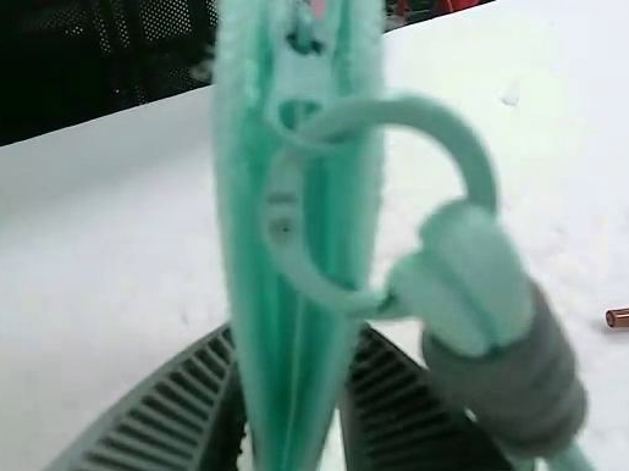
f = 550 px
[request] What is the distance between the surface at x=144, y=288 and the surface at x=87, y=464, measured point to point? Tell me briefly.
[reply] Straight line: 23.5 cm.
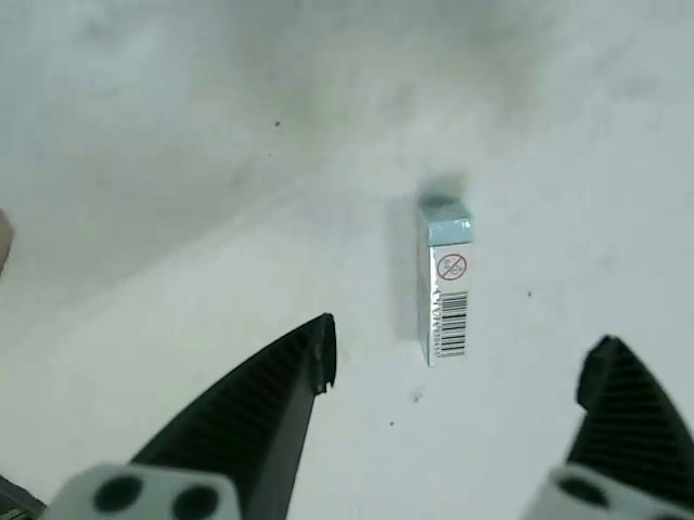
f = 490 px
[request] What is the distance between the surface at x=223, y=278 and the tabletop @ x=164, y=163, measured point to point? Tell me briefly.
[reply] Straight line: 4.6 cm.
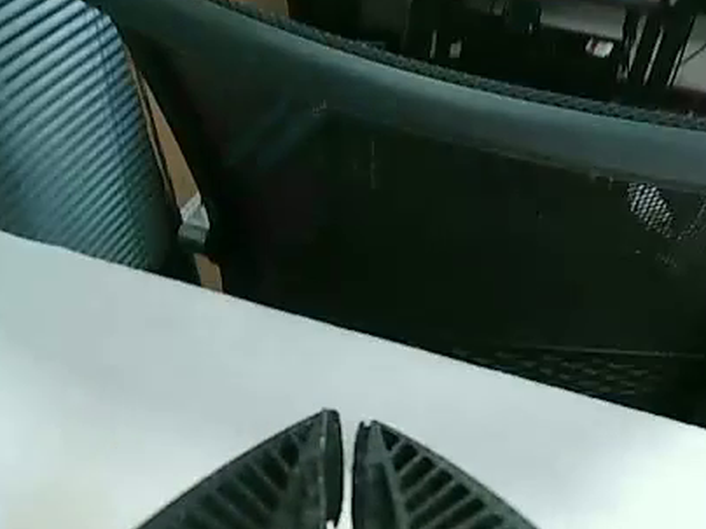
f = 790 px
[request] What is the distance between the surface at x=483, y=468 and the surface at x=27, y=152, measured point to point? Tell me briefly.
[reply] Straight line: 92.4 cm.
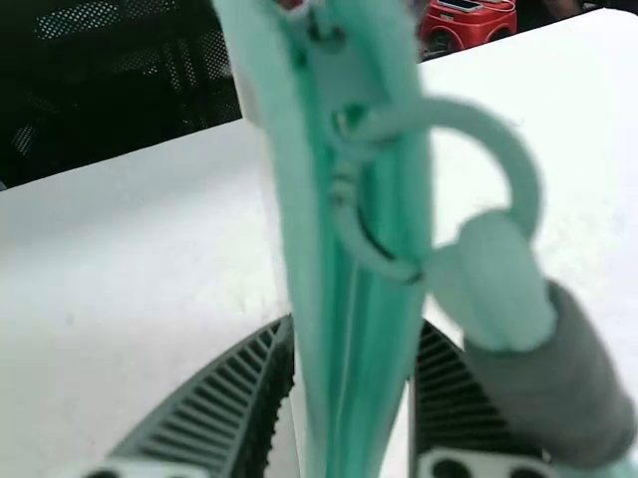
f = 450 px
[request] What is the distance between the surface at x=9, y=231 and the surface at x=540, y=165, measured point to point? Tell me briefly.
[reply] Straight line: 43.6 cm.
